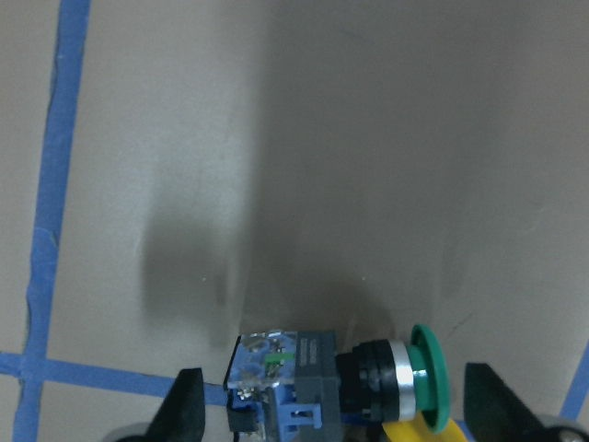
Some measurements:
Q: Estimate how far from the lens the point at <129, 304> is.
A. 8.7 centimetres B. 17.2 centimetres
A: B. 17.2 centimetres
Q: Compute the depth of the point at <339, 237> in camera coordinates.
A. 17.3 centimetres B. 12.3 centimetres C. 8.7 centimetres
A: A. 17.3 centimetres
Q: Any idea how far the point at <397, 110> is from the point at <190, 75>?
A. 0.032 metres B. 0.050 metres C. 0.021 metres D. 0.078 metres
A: D. 0.078 metres
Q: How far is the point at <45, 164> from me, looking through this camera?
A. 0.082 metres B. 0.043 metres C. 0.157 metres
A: C. 0.157 metres
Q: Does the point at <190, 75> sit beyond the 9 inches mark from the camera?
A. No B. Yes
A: A. No
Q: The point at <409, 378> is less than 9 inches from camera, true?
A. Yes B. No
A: A. Yes
